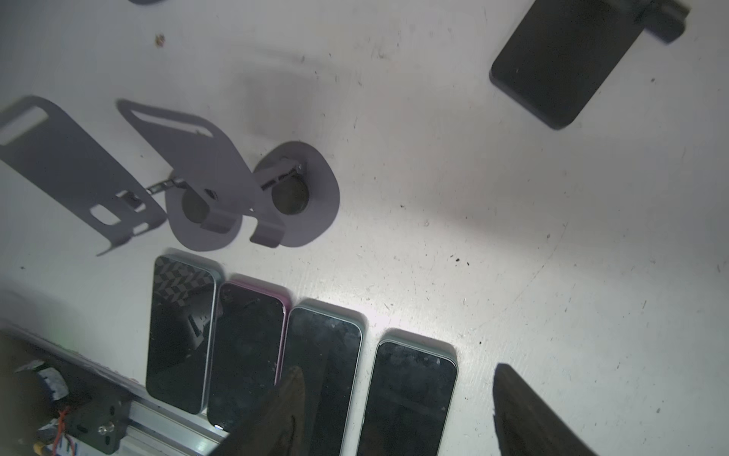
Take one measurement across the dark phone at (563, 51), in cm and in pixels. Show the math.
Physical size ≈ 7.0 cm
Edges: (522, 20), (602, 81)
Size in pixels = √((602 − 522)² + (81 − 20)²) = 101 px
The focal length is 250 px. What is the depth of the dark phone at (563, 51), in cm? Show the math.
Depth = focal length × physical size / size in pixels = 250 × 7.0 / 101 = 17.3 cm
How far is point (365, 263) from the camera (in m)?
0.221
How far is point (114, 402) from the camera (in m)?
0.263
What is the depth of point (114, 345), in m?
0.269
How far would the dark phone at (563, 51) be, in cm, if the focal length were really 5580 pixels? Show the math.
Depth = focal length × physical size / size in pixels = 5580 × 7.0 / 101 = 386.7 cm
